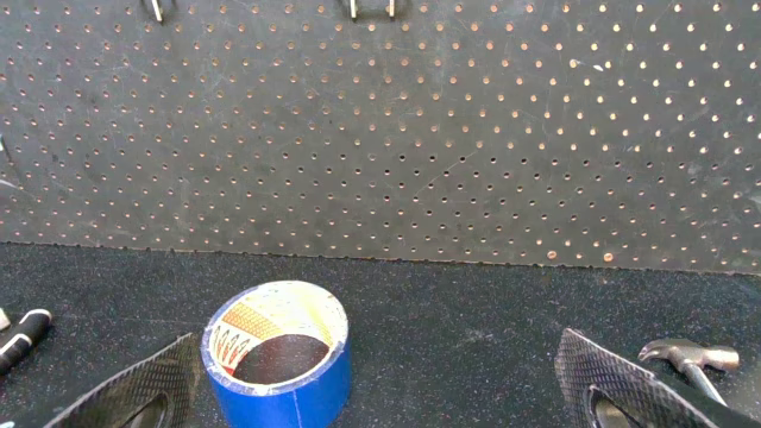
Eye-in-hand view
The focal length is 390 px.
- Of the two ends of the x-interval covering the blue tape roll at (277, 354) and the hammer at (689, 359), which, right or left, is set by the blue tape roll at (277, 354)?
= left
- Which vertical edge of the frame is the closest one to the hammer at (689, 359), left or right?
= right
